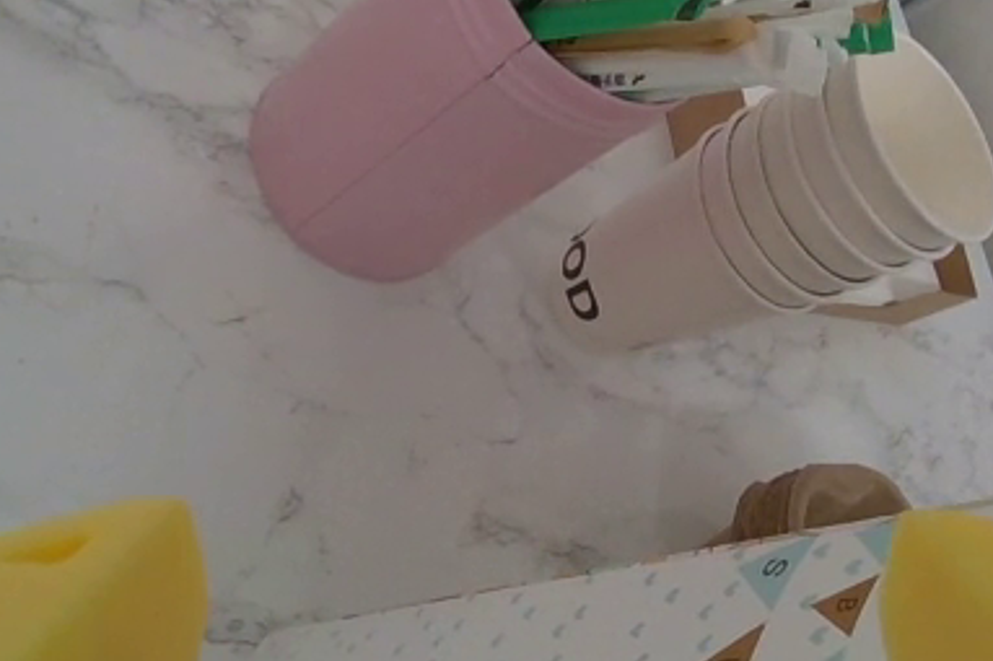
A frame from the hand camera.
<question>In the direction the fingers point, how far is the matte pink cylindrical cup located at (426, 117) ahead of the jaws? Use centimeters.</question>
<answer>about 24.4 cm</answer>
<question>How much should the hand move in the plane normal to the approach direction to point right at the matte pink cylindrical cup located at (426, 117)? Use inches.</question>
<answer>1.6 in left, 2.2 in down</answer>
